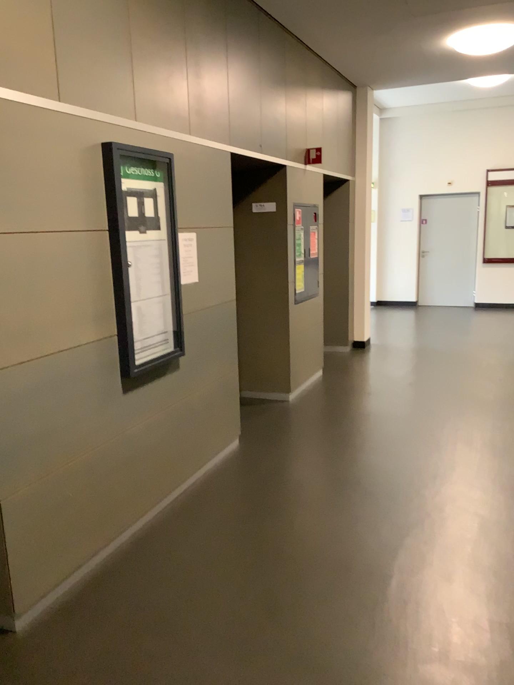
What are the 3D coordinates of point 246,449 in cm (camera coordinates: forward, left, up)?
(412, 7, -83)

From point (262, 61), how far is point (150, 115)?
1808 millimetres

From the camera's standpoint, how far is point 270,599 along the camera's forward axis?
8.13 feet

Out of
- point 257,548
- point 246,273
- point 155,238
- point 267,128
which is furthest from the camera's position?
point 246,273

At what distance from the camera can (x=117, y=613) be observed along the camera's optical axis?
94.7 inches

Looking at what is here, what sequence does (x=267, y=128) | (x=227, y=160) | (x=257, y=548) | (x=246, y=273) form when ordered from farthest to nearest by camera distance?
(x=246, y=273) → (x=267, y=128) → (x=227, y=160) → (x=257, y=548)

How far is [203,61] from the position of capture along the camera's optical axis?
350 centimetres

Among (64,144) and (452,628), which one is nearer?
(452,628)

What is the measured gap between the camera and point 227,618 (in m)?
2.36

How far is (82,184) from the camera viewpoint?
100 inches

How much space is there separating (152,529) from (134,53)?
8.06 ft

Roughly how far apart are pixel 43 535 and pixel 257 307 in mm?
2935

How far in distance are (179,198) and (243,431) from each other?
199 centimetres

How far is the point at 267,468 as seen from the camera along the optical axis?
3.80 m

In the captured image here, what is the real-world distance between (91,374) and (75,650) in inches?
44.3

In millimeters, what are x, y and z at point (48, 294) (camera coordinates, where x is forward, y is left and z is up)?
(2371, 862, 169)

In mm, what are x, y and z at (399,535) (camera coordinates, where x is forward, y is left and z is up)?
(2949, -739, -1034)

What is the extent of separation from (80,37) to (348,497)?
2745 millimetres

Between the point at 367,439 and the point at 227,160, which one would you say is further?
the point at 367,439

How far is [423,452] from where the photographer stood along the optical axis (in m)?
3.95

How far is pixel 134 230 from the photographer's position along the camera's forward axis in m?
2.91

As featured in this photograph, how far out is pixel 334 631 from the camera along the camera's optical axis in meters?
2.27

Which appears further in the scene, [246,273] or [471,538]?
[246,273]
